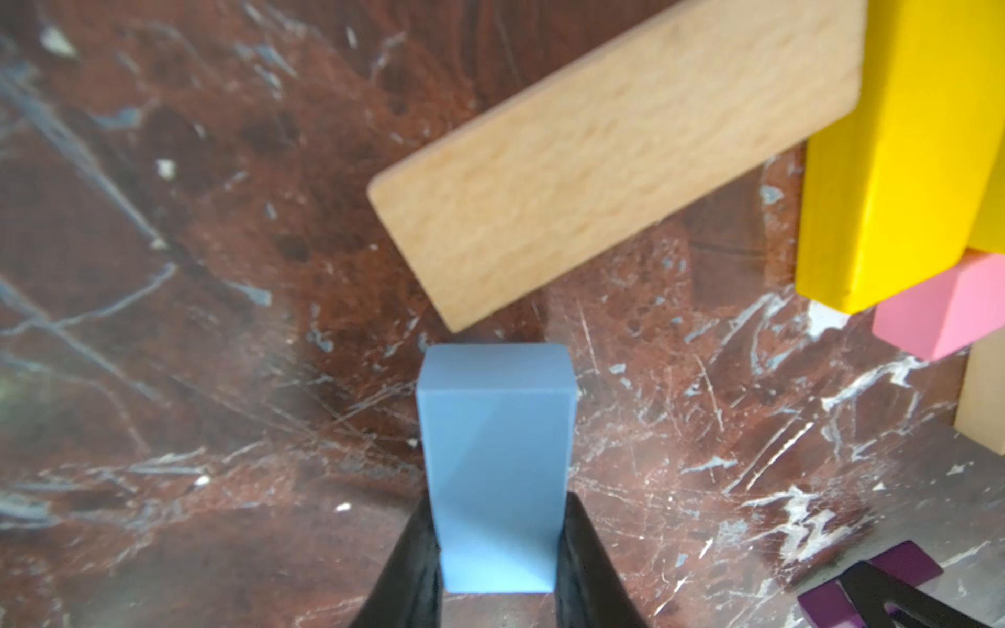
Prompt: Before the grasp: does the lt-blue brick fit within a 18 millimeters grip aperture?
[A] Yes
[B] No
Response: B

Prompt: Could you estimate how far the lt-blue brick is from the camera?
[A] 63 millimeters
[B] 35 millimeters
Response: A

